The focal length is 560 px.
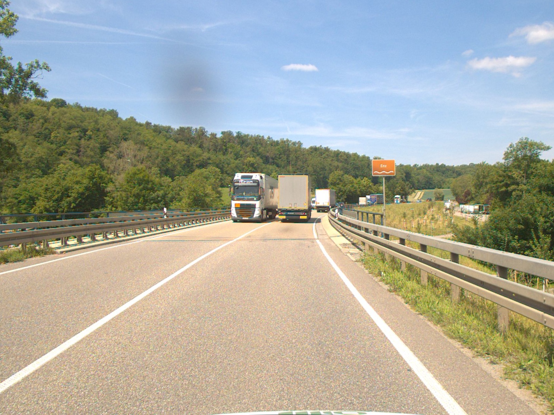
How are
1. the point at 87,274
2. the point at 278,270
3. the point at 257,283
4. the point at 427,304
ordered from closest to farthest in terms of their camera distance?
the point at 427,304, the point at 257,283, the point at 87,274, the point at 278,270

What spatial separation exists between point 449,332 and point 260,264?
25.4 ft

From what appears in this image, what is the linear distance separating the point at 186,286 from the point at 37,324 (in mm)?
3452

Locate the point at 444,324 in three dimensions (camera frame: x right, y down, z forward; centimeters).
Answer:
(217, 145, 720)

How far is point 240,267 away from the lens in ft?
44.5

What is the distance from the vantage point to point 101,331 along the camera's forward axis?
670 centimetres

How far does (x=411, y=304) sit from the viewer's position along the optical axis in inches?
344

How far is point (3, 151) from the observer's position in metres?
35.0

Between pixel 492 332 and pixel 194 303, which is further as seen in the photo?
pixel 194 303

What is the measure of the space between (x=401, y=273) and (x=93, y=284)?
6.15 m

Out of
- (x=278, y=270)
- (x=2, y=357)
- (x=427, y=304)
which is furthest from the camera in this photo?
(x=278, y=270)

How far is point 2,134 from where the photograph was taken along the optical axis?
34112 mm

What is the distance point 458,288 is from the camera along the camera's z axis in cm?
900

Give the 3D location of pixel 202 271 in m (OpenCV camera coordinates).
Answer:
(-1.68, 1.37, 12.58)

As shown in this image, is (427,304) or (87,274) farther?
(87,274)

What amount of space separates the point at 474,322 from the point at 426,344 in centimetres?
130

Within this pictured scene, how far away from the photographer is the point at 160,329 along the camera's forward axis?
6837 mm

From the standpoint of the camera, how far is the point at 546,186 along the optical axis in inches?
1916

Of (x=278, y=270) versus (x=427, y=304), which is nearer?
(x=427, y=304)

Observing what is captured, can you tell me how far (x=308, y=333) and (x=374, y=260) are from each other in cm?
814

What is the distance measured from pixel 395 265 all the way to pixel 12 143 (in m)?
29.5

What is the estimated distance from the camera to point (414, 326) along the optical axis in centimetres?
713

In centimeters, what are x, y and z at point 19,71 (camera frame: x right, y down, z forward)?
(-1563, -787, 3440)
